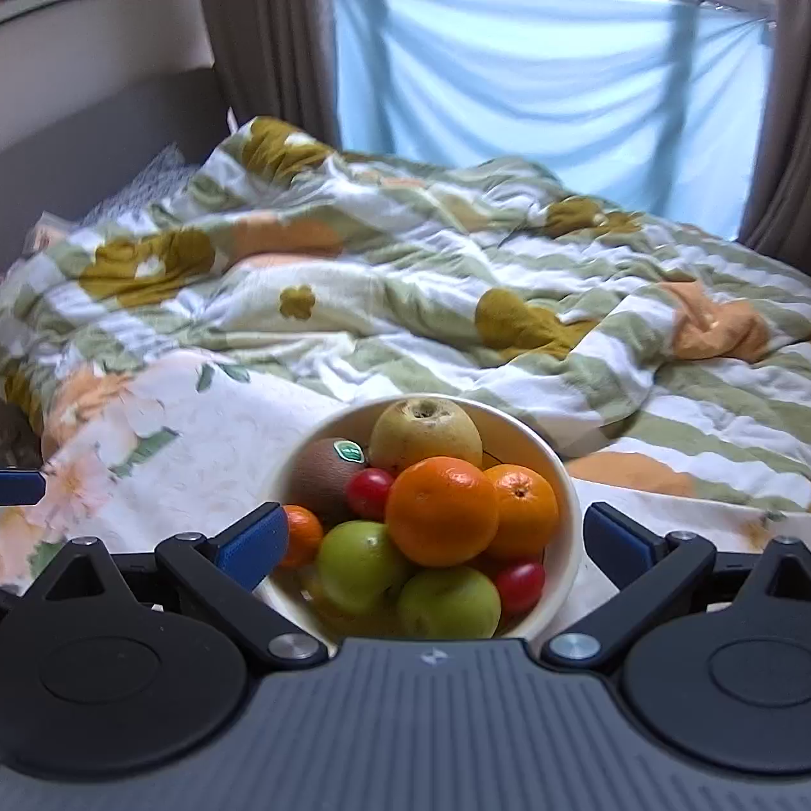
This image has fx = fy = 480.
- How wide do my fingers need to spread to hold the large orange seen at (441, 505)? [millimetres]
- ~56 mm
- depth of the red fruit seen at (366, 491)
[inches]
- ~10.3 in
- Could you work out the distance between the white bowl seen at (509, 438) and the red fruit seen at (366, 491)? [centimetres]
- ~11.2 cm
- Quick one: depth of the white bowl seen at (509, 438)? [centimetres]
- ~32.5 cm
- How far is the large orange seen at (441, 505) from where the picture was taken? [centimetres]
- ~22.6 cm
